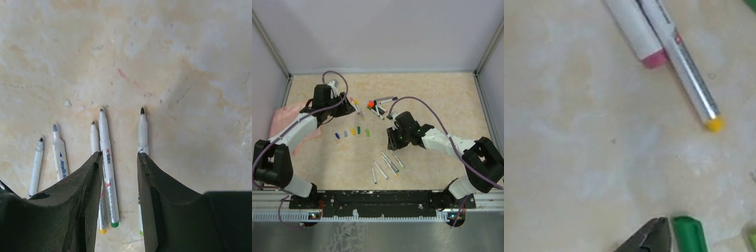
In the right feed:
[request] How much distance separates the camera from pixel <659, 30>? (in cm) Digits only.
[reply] 26.1
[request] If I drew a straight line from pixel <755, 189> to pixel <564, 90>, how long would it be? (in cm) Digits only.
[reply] 11.6
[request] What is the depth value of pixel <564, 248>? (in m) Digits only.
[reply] 0.256
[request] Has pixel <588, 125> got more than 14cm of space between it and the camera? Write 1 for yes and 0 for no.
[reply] 1
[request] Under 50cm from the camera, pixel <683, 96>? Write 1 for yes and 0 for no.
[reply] 1
